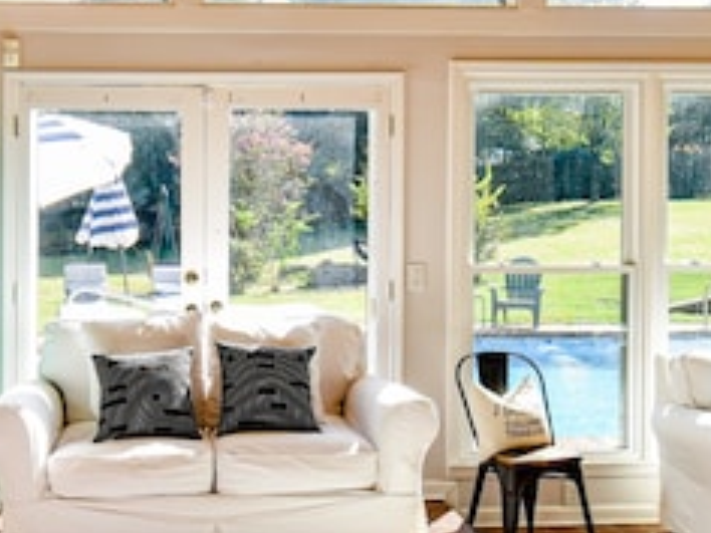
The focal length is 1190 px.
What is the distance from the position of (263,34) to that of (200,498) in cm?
226

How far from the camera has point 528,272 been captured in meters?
5.55

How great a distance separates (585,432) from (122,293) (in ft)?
7.36

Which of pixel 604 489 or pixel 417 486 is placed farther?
pixel 604 489

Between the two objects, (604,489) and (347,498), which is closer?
(347,498)

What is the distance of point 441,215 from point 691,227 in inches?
47.0

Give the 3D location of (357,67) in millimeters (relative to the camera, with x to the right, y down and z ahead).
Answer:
(5, -907, 5492)

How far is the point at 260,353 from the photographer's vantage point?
186 inches

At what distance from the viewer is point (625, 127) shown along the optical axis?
5601 millimetres

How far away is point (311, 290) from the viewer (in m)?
5.52

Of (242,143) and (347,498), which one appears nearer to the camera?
(347,498)

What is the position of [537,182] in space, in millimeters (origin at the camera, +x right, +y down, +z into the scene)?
(847, -389, 5572)

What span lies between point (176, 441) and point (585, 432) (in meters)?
2.09

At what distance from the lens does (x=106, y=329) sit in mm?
4866

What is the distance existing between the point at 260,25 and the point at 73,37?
2.77 feet

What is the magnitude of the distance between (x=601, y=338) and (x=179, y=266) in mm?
1993

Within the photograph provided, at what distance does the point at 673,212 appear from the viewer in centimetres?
562

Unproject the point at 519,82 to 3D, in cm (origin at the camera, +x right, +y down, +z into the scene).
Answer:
(75, -84, 553)

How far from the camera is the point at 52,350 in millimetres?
4905

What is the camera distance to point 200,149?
5.44m

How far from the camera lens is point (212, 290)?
17.9ft
